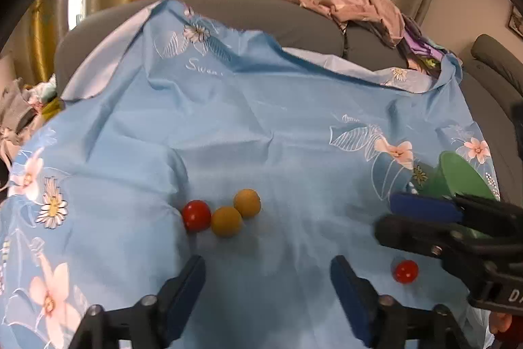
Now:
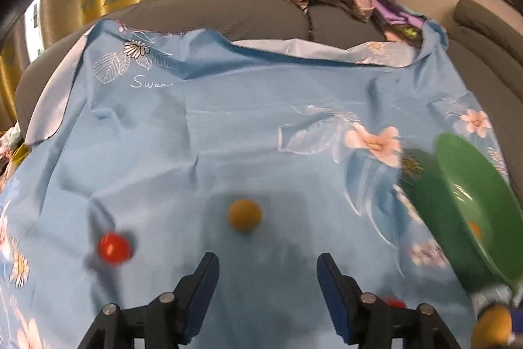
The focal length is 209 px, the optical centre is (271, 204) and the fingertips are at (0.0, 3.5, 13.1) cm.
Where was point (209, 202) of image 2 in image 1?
[276, 172]
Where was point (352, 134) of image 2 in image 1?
[379, 141]
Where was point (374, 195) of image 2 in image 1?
[392, 188]
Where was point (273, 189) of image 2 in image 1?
[324, 171]
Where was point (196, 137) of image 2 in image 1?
[262, 120]
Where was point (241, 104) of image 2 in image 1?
[292, 103]
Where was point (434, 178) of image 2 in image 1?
[438, 184]
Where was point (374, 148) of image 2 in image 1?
[394, 155]
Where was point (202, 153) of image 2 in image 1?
[275, 133]
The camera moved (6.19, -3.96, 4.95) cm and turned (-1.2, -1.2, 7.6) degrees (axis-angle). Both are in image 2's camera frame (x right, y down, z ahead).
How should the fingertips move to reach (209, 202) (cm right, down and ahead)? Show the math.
In image 1: (276, 172)
Lens distortion: small
Without the rotation = (276, 172) rotated by (1.2, 1.2, -7.6) degrees = (276, 167)
Disparity in x = 276 − 209 = 67 px
Pixels from centre = 276 − 271 = 5 px
Depth = (focal length × move right − pixels from centre × move ahead) ÷ disparity = (209 × 6.19 − 5 × 4.95) ÷ 67 = (1293.71 − 24.75) ÷ 67 = 1268.96 ÷ 67 = 18.9 cm
Right of the camera ≈ -5.8 cm
Down from the camera ≈ -0.2 cm
Offset = (right, down, depth) − fingertips = (-5.8, -0.2, 18.9) − (0.0, 3.5, 13.1) = (-5.8, -3.7, 5.8) cm
If I closed now, would that point be between the fingertips? no
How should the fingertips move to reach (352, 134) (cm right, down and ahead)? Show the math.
In image 1: (379, 141)
Lens distortion: too large to triangulate
Depth ≈ 21.5 cm
Right of the camera ≈ 9.1 cm
Down from the camera ≈ -7.9 cm
Offset = (right, down, depth) − fingertips = (9.1, -7.9, 21.5) − (0.0, 3.5, 13.1) = (9.1, -11.4, 8.4) cm
If I closed now, would that point be between the fingertips? no
